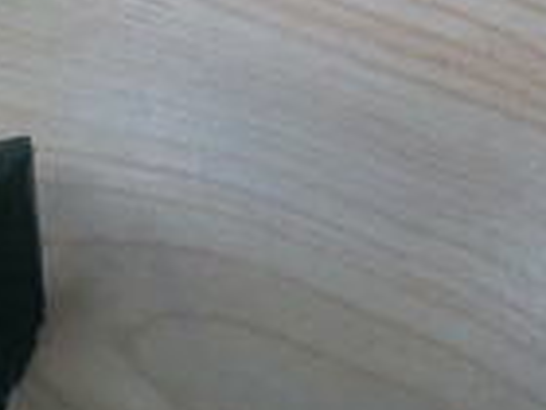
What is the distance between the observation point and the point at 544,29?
0.12 meters

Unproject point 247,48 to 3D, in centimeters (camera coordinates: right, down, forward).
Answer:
(-0.3, -2.2, 11.8)

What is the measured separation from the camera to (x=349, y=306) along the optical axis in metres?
0.10

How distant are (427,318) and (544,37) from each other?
0.04 metres

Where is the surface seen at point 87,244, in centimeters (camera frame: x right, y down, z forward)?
(-2.3, 0.5, 10.7)

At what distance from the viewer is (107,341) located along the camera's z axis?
4.01 inches

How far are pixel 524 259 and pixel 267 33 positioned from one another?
0.05 meters

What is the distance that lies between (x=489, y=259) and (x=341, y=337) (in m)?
0.02

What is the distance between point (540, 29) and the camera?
118 mm

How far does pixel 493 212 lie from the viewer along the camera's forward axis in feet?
0.35

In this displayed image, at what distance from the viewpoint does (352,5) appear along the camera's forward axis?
4.74 inches

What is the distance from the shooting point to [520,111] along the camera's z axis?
11.3cm

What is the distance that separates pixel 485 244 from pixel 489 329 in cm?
1.1

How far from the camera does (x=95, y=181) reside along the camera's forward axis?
11.0 cm

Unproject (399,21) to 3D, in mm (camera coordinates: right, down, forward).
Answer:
(18, -26, 119)

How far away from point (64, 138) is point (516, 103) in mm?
61

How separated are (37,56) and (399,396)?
2.63 inches

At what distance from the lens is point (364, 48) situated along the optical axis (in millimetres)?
117
